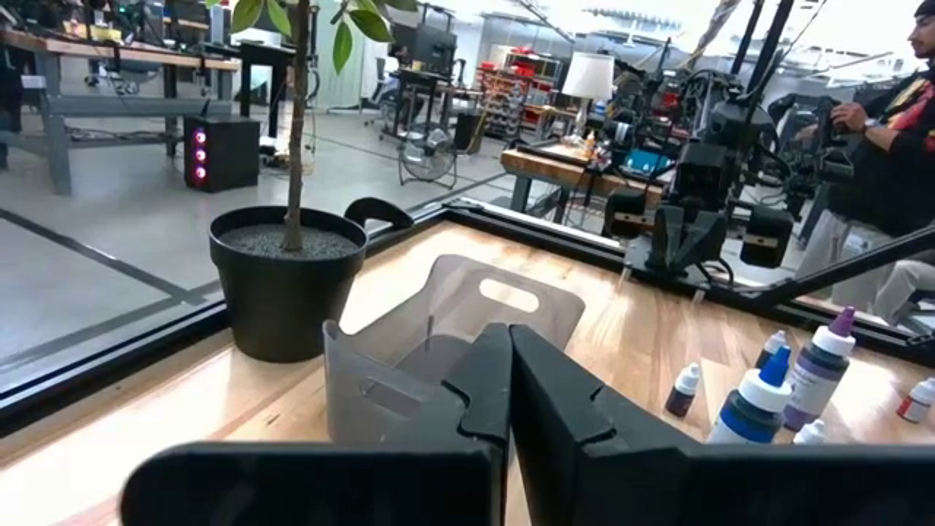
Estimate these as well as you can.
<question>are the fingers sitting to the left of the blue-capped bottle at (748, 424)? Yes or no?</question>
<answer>yes</answer>
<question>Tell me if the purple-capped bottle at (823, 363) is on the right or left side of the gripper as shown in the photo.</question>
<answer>right</answer>
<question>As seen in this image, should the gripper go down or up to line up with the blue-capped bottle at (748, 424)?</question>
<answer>down</answer>
